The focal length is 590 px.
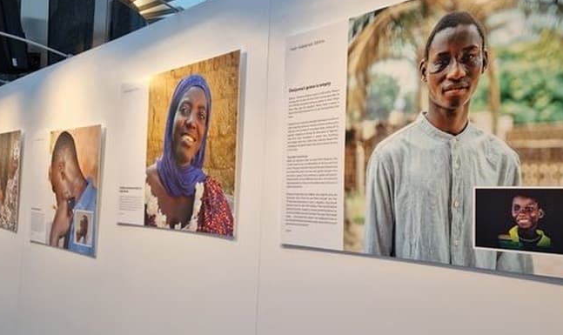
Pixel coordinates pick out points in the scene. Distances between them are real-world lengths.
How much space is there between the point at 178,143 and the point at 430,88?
5.50 feet

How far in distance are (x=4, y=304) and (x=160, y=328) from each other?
10.1 ft

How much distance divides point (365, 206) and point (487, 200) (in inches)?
20.0

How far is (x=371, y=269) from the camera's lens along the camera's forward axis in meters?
2.25

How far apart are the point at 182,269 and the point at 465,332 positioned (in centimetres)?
180

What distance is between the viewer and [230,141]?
2970 mm

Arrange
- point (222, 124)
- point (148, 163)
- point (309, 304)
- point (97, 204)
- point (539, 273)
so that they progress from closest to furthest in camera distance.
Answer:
1. point (539, 273)
2. point (309, 304)
3. point (222, 124)
4. point (148, 163)
5. point (97, 204)

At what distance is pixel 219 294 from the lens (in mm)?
3035

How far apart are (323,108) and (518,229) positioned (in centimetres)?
97

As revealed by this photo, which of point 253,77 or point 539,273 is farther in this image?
point 253,77

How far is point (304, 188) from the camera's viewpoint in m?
2.53

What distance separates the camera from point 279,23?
9.14ft

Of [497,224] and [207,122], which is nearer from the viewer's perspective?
[497,224]

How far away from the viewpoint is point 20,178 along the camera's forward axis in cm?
558

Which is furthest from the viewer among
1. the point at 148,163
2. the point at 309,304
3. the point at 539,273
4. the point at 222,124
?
the point at 148,163

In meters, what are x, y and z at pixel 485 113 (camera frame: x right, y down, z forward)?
(0.64, -0.17, 1.85)

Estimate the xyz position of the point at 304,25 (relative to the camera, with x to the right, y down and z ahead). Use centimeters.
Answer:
(10, -63, 263)

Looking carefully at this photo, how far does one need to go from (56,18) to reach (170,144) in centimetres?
812

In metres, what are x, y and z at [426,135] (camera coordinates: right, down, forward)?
(0.50, -0.11, 2.03)

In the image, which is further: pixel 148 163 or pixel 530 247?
pixel 148 163

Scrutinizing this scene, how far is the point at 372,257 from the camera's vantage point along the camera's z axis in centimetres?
224

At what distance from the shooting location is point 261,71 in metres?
2.86

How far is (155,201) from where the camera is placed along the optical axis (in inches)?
138
